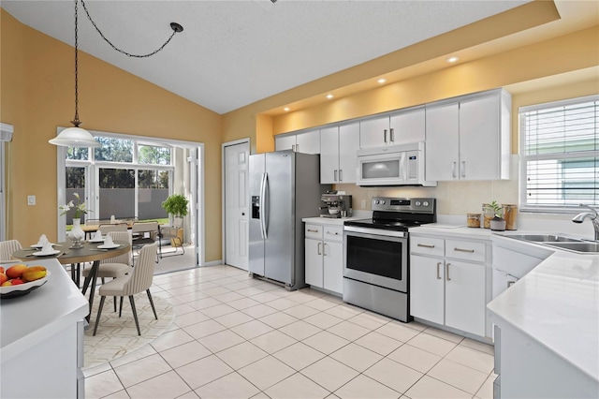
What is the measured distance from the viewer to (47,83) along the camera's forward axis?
4.15 m

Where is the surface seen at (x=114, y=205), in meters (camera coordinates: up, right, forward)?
(-0.15, -4.57, 7.84)

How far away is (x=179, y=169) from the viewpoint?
8.98 m

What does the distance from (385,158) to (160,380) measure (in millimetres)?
3031

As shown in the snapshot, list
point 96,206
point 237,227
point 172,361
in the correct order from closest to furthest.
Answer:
1. point 172,361
2. point 237,227
3. point 96,206

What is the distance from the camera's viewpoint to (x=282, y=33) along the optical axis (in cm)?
344

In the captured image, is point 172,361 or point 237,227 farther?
point 237,227

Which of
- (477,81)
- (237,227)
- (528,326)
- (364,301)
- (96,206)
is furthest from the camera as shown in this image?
(96,206)

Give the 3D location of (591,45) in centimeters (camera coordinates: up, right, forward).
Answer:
(118, 225, 244)

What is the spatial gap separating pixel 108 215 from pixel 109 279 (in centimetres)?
324

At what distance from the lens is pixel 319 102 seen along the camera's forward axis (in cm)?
454

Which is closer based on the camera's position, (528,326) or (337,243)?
(528,326)

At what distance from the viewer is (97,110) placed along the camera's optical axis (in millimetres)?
4586

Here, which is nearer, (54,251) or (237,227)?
(54,251)

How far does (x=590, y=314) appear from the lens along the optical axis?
0.94 meters

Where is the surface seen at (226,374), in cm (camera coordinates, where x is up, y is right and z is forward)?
(-130, -54, 236)

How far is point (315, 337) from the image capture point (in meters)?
2.95

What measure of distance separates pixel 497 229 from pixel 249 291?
121 inches

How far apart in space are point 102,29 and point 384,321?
475cm

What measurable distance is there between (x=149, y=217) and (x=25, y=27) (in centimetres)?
539

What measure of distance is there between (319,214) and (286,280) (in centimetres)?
107

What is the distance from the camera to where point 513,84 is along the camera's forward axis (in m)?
2.83

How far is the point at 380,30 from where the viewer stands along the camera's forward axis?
308 cm
